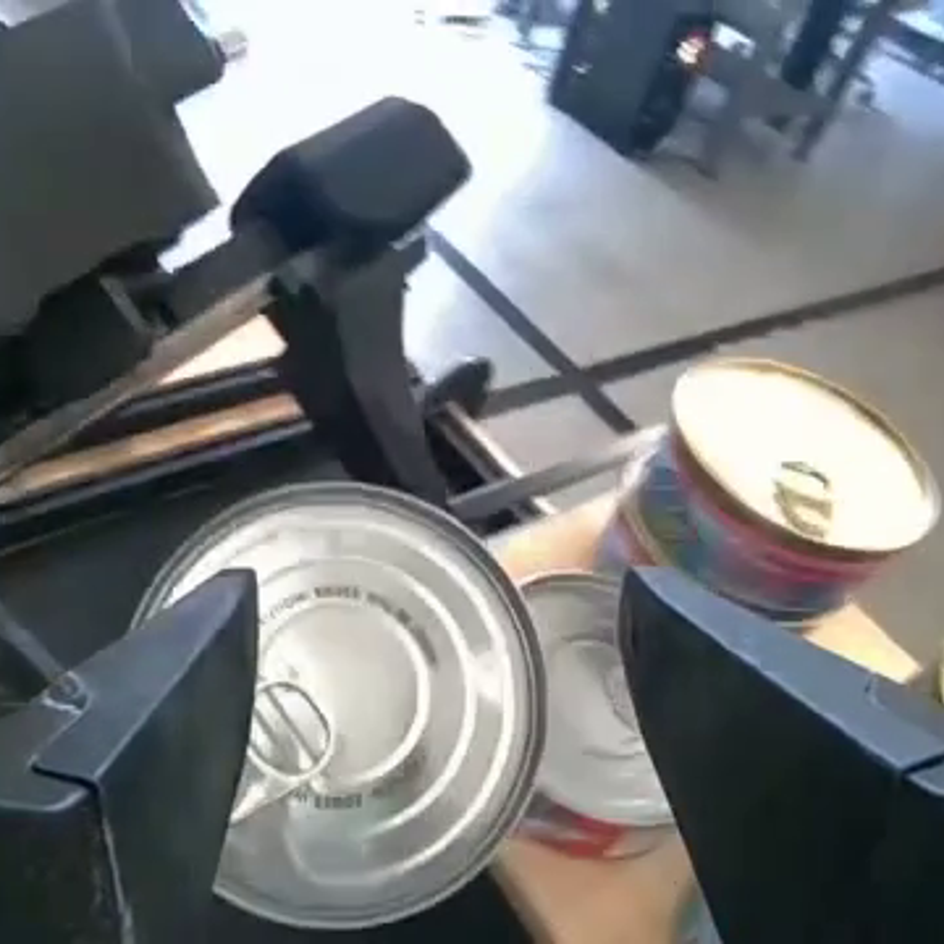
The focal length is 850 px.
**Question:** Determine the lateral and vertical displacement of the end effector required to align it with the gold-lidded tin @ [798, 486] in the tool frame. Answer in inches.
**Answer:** 4.7 to the right, 1.7 down

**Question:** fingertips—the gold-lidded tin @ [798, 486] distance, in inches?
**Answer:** 7.8

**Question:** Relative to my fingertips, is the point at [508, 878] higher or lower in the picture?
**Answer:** lower

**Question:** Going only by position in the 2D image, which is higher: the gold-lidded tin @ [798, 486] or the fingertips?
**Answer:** the gold-lidded tin @ [798, 486]

